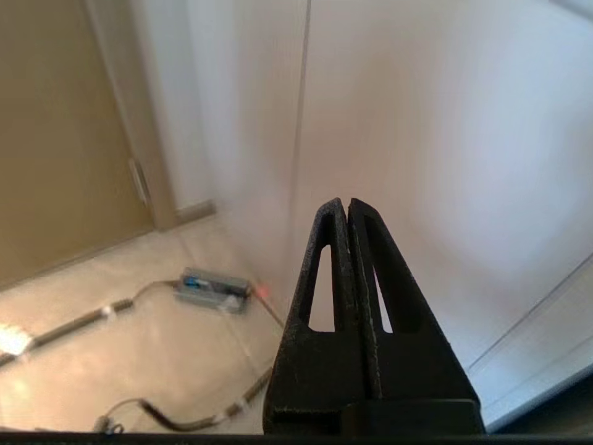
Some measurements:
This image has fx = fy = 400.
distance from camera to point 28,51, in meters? around 0.863 m
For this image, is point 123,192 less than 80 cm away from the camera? nope
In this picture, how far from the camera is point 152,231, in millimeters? around 1406 mm
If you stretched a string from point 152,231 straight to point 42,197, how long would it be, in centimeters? around 37.3 cm
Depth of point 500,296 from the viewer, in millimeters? around 458 mm
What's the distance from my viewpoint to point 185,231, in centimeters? around 142.5 cm
